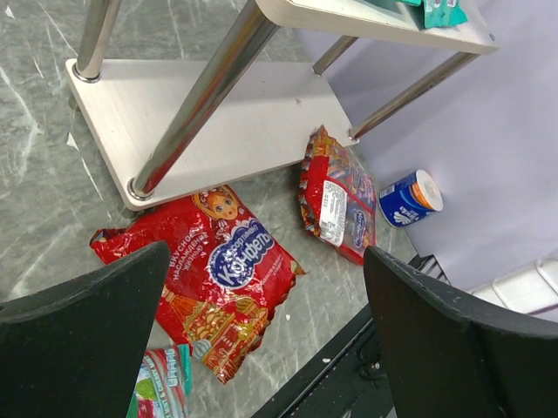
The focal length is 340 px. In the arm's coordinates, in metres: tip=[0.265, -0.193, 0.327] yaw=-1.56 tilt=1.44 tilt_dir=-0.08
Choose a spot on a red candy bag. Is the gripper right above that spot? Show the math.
Red candy bag: at (229, 276)
Going straight down, the gripper lands at: (107, 343)
Offset right in the picture ≈ 0.118 m
Offset up in the picture ≈ 0.089 m
Picture right, in the arm's axes = (cos(yaw), sin(yaw)) = (cos(-1.56), sin(-1.56)) = (0.011, -1.000)
Picture up, in the arm's axes = (-sin(yaw), cos(yaw)) = (1.000, 0.011)
Move = offset right * picture right + offset up * picture up = 0.118 * (0.011, -1.000) + 0.089 * (1.000, 0.011) = (0.090, -0.117) m
New position = tip + move = (0.265, -0.193) + (0.090, -0.117) = (0.355, -0.310) m
Length of the move = sqrt(0.090^2 + (-0.117)^2) = 0.148 m
Lined up (within 0.02 m)? 0.148 >= 0.02, so no
